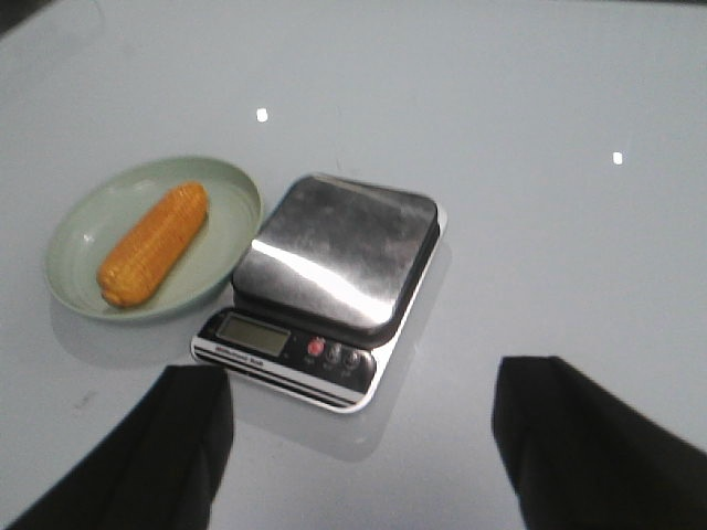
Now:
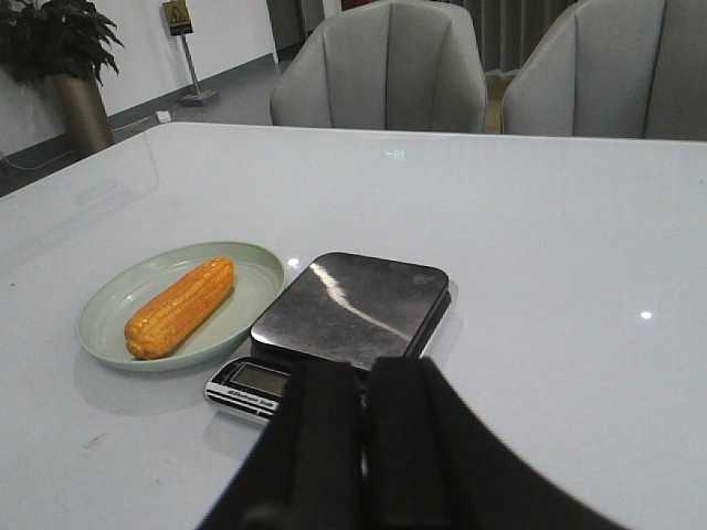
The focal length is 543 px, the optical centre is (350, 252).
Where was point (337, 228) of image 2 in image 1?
[313, 131]
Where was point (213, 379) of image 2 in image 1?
[199, 333]
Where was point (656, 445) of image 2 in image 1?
[643, 389]
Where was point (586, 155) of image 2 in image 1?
[585, 26]
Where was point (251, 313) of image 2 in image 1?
[230, 248]
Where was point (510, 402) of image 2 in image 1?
[501, 345]
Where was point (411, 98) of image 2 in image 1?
out of view
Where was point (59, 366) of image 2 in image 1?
[33, 312]
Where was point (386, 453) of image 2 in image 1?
on the gripper
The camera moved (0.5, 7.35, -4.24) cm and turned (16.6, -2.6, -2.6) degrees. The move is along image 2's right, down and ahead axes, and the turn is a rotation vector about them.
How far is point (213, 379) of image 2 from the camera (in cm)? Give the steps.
Match in image 1: (199, 333)
Lens distortion: small
With the camera's turn undone = (199, 333) rotated by (-16.6, 2.6, 2.6) degrees = (206, 497)
Disparity in y = 497 − 379 = 118 px
Pixels from centre = 497 − 252 = 245 px
Depth = (focal length × move down − pixels from centre × move ahead) ÷ disparity = (543 × 7.35 − 245 × (-4.24)) ÷ 118 = (3991.05 − (-1038.8)) ÷ 118 = 5029.85 ÷ 118 = 42.6 cm
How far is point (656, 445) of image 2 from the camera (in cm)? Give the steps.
Match in image 1: (643, 389)
Lens distortion: small
With the camera's turn undone = (643, 389) rotated by (-16.6, 2.6, 2.6) degrees = (707, 599)
Disparity in y = 599 − 445 = 154 px
Pixels from centre = 599 − 252 = 347 px
Depth = (focal length × move down − pixels from centre × move ahead) ÷ disparity = (543 × 7.35 − 347 × (-4.24)) ÷ 154 = (3991.05 − (-1471.28)) ÷ 154 = 5462.33 ÷ 154 = 35.5 cm
